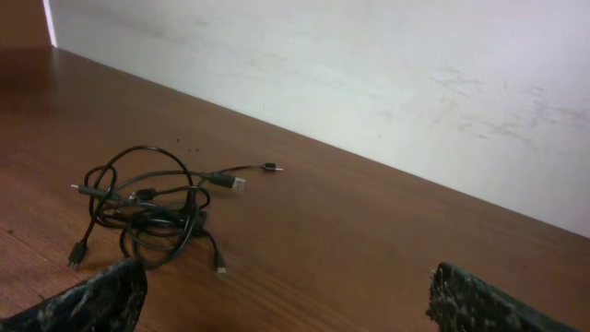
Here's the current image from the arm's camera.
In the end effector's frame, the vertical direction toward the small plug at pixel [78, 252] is down.
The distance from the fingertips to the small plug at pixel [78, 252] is 28.2 centimeters.
